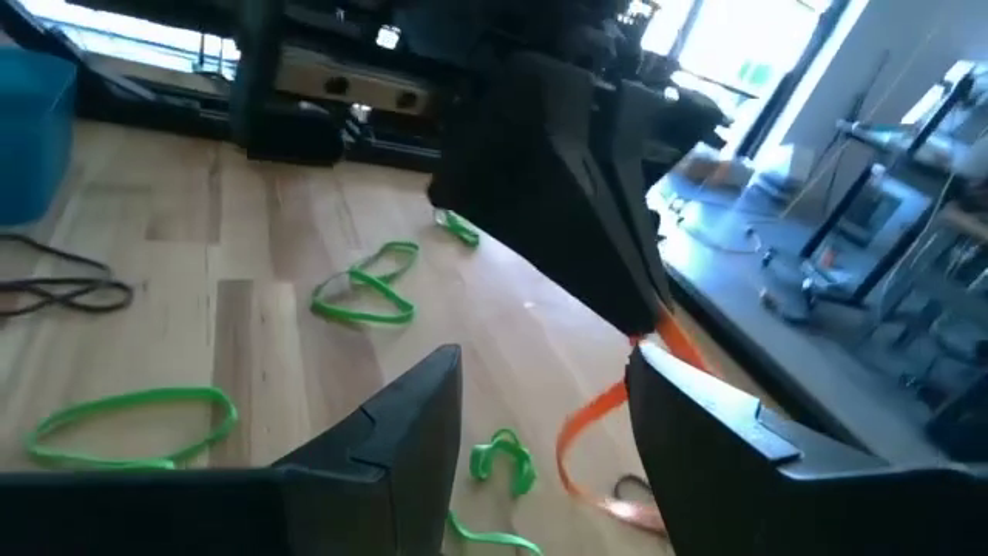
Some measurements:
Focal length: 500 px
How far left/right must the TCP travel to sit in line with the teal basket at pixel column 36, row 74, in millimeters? About 326 millimeters to the left.
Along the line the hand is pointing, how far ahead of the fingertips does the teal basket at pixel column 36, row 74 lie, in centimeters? The teal basket at pixel column 36, row 74: 26.4 centimeters.
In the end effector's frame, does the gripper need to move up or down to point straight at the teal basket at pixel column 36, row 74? You'd move up.
